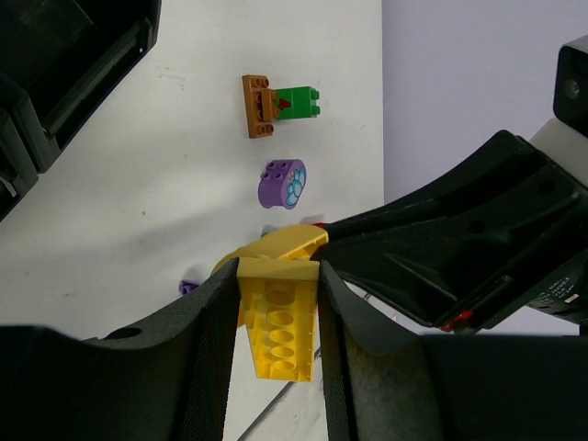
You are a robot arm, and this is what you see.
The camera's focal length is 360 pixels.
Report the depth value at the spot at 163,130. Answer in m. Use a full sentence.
The camera sees the spot at 163,130 at a depth of 0.289 m.

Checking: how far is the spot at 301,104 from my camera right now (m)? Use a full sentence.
Seen from the camera, the spot at 301,104 lies at a depth of 0.377 m.

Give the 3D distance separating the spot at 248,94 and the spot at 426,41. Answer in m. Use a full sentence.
From the spot at 248,94 to the spot at 426,41 it is 0.508 m.

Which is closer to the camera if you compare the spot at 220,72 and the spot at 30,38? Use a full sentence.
Of the spot at 220,72 and the spot at 30,38, the lower depth value goes to the spot at 30,38.

